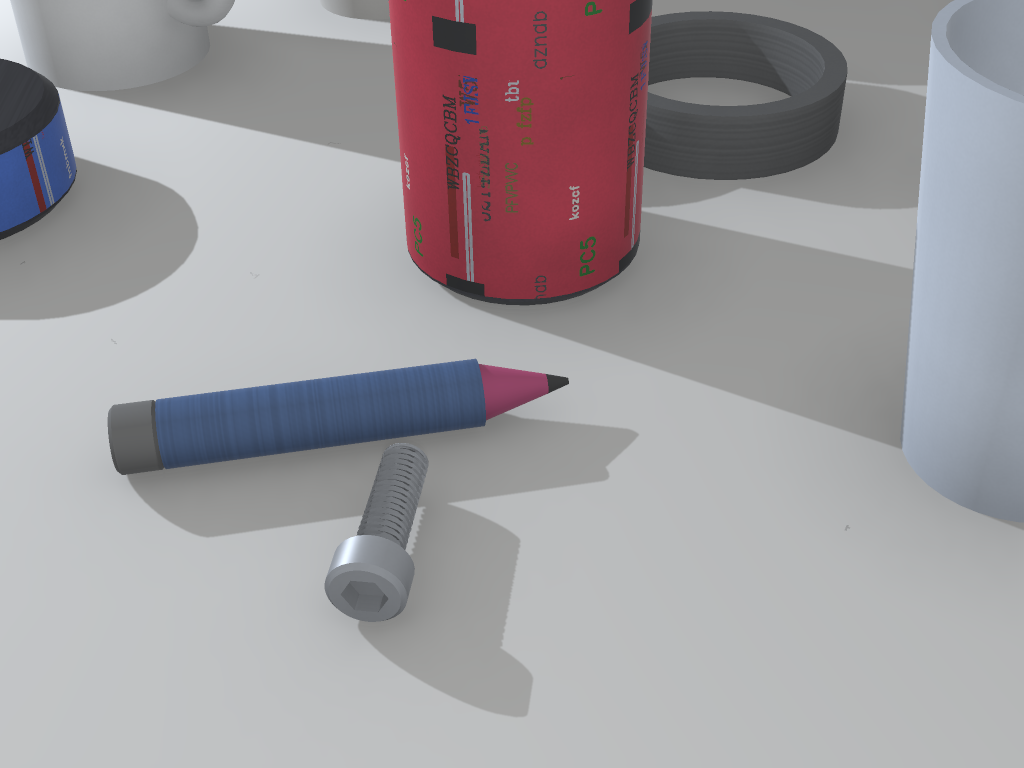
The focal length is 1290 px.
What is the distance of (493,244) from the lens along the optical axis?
0.373 metres

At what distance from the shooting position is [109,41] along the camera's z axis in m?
0.501

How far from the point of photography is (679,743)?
0.864ft

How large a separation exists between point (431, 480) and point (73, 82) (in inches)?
10.99

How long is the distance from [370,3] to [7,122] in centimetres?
19.6

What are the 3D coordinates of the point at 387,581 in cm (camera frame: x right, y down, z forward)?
(-2.7, 4.3, 28.0)

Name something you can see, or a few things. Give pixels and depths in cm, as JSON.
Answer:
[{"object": "marker", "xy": [316, 413], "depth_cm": 32.6}]

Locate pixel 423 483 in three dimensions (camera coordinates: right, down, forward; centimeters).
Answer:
(-2.2, 2.4, 31.6)

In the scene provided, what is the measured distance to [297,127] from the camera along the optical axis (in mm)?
485

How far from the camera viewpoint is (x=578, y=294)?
1.273ft

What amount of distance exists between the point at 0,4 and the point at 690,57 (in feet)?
1.034

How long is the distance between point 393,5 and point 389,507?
5.59 inches

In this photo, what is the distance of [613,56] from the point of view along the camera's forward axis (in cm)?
34.6

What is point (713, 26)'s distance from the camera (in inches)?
19.75

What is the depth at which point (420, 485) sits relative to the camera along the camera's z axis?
1.021ft

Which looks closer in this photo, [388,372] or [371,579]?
[371,579]

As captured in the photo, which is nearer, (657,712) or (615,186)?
(657,712)

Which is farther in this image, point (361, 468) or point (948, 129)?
point (361, 468)
